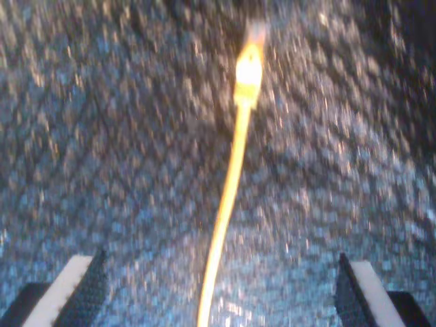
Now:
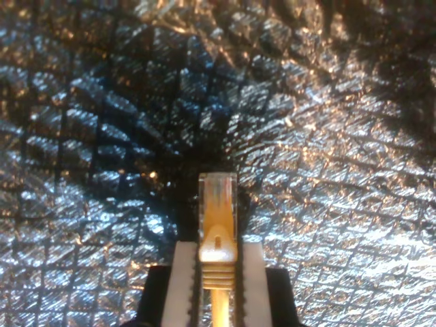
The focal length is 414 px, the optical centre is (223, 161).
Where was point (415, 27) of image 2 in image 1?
out of view
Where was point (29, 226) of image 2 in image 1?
[130, 31]
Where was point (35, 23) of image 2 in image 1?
out of view
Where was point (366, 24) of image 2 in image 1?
out of view
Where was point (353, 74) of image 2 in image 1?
out of view
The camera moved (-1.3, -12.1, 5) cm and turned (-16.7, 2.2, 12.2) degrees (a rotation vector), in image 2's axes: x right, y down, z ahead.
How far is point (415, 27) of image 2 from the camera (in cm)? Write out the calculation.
In image 1: out of view, so can't triangulate
Estimated depth ≈ 11.8 cm
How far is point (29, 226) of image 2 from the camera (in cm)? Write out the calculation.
In image 1: (130, 31)
Lens distortion: small
Corrected for the turn = (130, 31) rotated by (16.7, -2.2, -12.2) degrees = (55, -91)
Disparity in y = -91 − 226 = -317 px
Pixels from centre = -91 − 161 = -252 px
Depth = (focal length × move down − pixels from centre × move ahead) ÷ disparity = (414 × (-12.1) − (-252) × 5) ÷ (-317) = (-5009.4 − (-1260)) ÷ (-317) = -3749.4 ÷ (-317) = 11.8 cm
